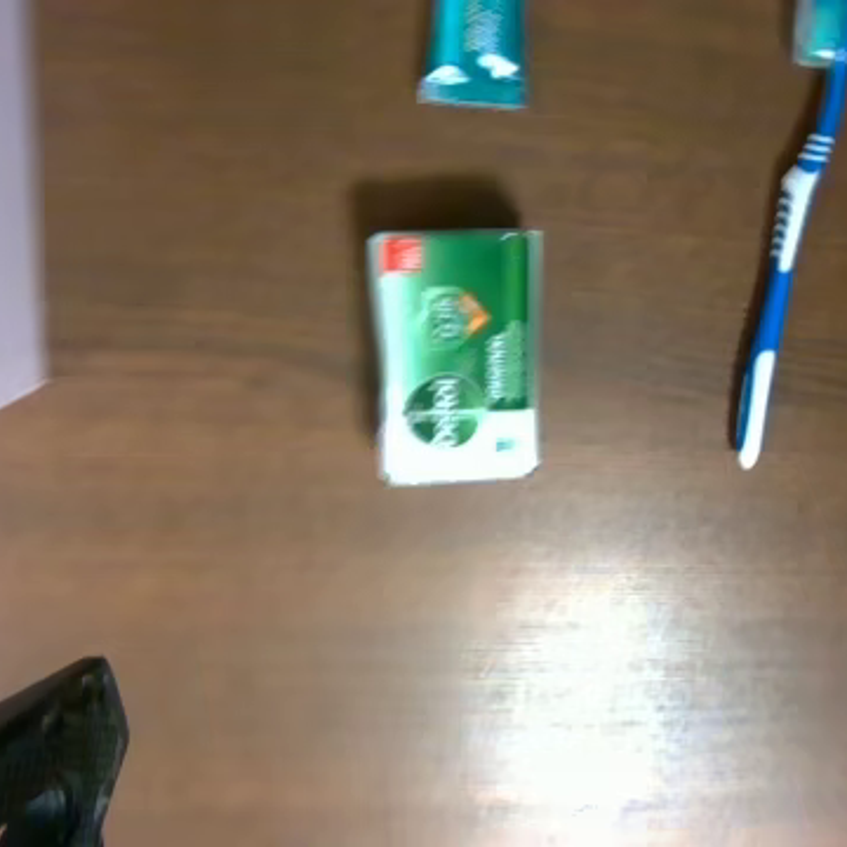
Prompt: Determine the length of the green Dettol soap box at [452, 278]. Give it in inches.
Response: Along its longest axis, the green Dettol soap box at [452, 278] measures 3.4 inches.

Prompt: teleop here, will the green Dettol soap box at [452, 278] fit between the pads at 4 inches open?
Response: Yes.

